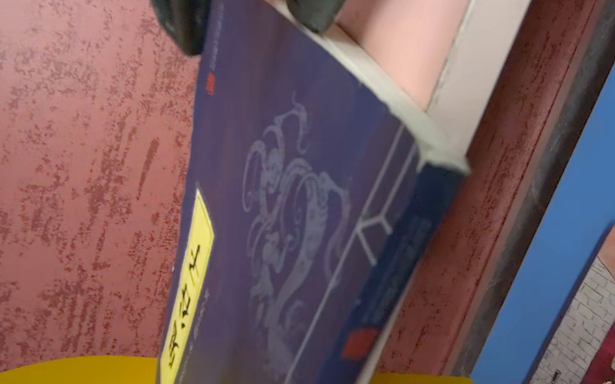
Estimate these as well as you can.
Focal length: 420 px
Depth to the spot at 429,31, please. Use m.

0.083 m

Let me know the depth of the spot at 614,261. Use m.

0.263 m

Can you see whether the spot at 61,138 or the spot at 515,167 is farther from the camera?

the spot at 515,167

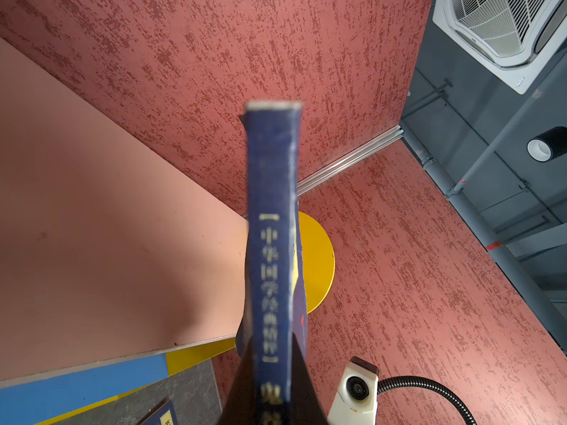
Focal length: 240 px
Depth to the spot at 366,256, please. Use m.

0.837 m

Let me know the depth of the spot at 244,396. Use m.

0.064 m

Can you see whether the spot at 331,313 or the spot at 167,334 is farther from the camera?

the spot at 331,313

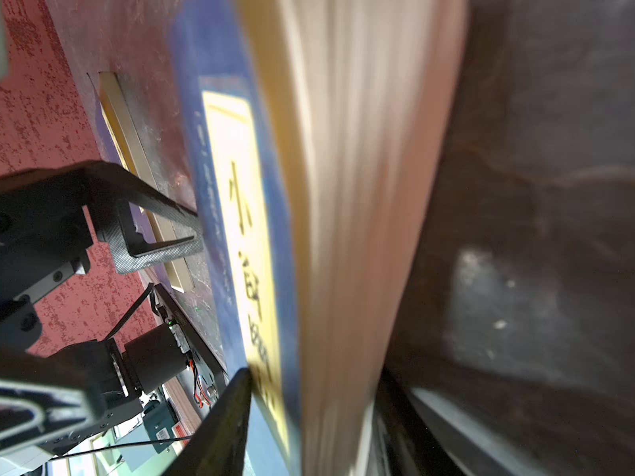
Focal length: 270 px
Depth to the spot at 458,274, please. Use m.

0.063 m

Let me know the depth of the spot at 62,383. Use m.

0.069 m

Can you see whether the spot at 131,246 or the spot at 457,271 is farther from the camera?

the spot at 131,246

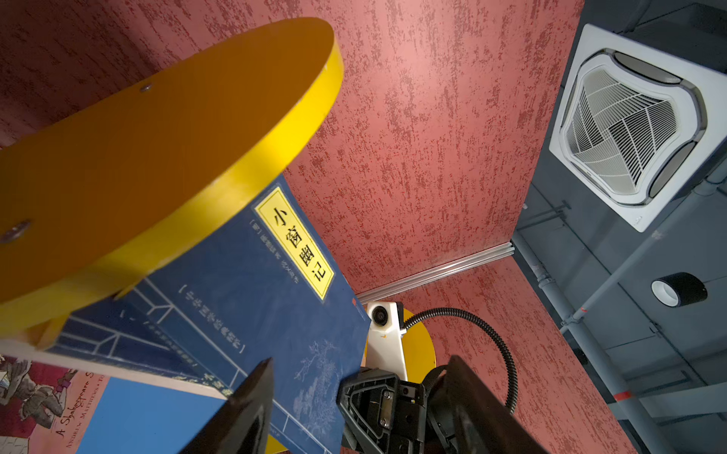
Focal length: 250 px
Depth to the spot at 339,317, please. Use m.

0.228 m

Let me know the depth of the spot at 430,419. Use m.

0.294 m

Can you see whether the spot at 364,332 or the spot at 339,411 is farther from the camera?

the spot at 364,332

